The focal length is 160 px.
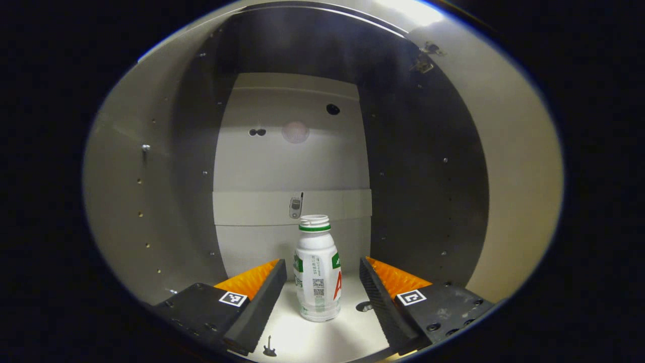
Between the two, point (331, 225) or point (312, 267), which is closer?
point (312, 267)

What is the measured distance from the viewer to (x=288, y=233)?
1.061 feet

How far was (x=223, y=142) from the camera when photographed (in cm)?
30.9

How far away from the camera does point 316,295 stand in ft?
0.545

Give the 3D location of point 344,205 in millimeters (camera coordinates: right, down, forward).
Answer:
(53, 57, 360)

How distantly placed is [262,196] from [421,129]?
33.8cm

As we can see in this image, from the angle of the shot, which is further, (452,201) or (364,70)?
(364,70)

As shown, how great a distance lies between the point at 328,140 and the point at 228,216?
0.980 feet

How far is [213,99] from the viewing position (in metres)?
0.232

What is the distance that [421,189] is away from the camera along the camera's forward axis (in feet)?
0.766

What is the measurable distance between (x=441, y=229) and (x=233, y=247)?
39.7 cm

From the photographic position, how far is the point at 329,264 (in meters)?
0.175

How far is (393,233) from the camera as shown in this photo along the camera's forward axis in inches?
11.57

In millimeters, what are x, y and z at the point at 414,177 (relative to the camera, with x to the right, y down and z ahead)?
(164, -13, 248)

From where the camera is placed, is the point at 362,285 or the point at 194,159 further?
the point at 362,285

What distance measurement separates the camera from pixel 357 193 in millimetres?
371

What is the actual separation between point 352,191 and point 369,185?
0.162 feet
